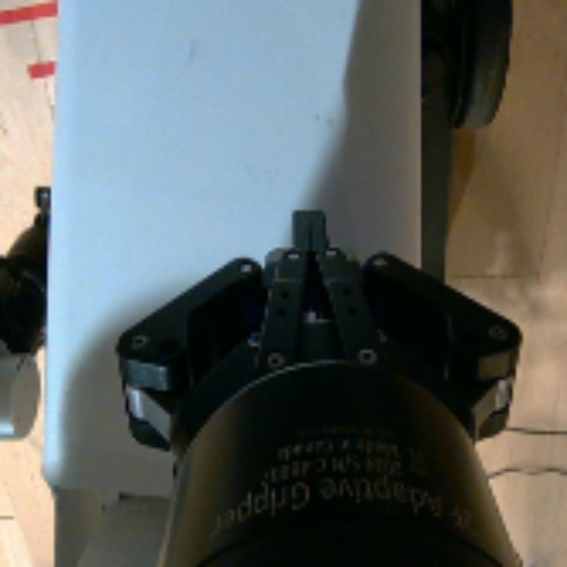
Which is the closer of the two, the black wheel located at column 466, row 35 or the spot at pixel column 351, row 178?
spot at pixel column 351, row 178
How much distance separates the camera from the spot at pixel column 117, row 144? [centimetres] Leave out the unit.
22.7
depth of the spot at pixel column 103, row 96
[centimetres] Leave out the unit.
22.7
Would you say the spot at pixel column 164, row 49 lies more than 11 centimeters from where the camera is?
yep
Farther one, the spot at pixel column 348, row 52 or the spot at pixel column 555, row 402?
spot at pixel column 555, row 402
The spot at pixel column 290, row 117 — depth? [centimetres] Leave out the unit.
22.8
What's the spatial distance between the black wheel located at column 466, row 35 and the spot at pixel column 164, row 49? [centimetres] Leave out the unit.
40.9
